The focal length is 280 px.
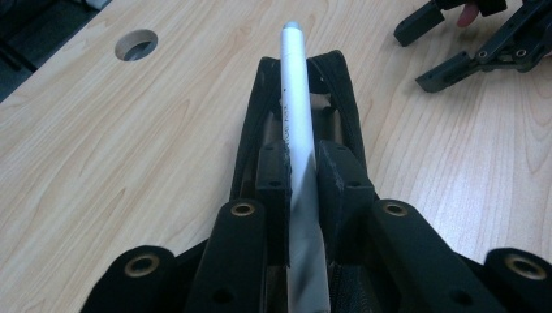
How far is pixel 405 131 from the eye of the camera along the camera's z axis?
23.3 centimetres

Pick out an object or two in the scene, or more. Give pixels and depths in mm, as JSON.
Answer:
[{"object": "long black fabric pencil case", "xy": [332, 84], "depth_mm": 175}]

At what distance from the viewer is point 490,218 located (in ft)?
0.64

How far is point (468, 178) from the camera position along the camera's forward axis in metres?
0.21

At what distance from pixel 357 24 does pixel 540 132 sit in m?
0.19

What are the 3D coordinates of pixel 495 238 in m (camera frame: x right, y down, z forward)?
(0.149, 0.055, 0.190)

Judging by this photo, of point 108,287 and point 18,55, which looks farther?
point 18,55

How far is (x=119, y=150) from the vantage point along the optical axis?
0.25 meters

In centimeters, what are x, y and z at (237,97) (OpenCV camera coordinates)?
(-3.6, -5.6, 26.6)

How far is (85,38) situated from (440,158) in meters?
0.39

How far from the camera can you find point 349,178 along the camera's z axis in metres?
0.08

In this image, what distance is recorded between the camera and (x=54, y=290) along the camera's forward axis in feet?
0.67

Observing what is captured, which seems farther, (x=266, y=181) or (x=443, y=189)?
(x=443, y=189)

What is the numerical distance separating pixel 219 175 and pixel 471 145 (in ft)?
0.66

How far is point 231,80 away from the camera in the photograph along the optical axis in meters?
0.28

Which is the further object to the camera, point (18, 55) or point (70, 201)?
point (18, 55)

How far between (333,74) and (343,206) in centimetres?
12.4

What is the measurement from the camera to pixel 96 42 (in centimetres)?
32.2
